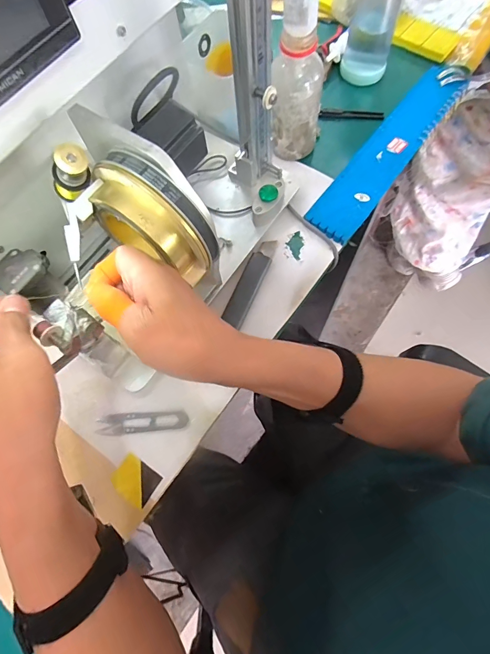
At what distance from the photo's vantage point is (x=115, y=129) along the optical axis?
0.273 meters

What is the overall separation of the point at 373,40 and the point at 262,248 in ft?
1.128

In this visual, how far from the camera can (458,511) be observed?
0.277 meters

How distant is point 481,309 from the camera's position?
111.8cm

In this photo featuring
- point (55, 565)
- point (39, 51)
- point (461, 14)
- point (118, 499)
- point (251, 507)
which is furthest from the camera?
point (461, 14)

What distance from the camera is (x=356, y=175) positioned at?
0.487 metres

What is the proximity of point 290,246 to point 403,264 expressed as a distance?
854mm

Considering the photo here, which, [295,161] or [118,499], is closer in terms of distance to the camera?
[118,499]

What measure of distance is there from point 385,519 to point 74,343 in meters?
0.331

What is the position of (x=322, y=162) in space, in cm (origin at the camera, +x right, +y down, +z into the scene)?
(11.0, -23.6, 51.4)

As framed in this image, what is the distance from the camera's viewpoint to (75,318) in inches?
11.46

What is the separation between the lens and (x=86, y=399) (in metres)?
0.409

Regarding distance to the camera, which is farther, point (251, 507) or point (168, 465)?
point (251, 507)

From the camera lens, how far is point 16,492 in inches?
8.00

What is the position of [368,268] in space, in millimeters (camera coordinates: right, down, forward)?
(431, -205, 1248)

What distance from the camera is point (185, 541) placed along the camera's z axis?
52.9 cm

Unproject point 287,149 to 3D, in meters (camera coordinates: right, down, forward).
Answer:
(0.058, -0.248, 0.500)

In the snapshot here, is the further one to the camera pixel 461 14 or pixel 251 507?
pixel 461 14

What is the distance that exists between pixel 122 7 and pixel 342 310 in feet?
3.331

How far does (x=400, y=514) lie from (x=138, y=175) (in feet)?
1.201

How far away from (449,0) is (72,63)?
2.216 ft

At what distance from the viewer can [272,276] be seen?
1.498ft

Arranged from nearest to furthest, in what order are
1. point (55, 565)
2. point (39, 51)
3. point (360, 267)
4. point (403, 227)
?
point (55, 565) < point (39, 51) < point (403, 227) < point (360, 267)
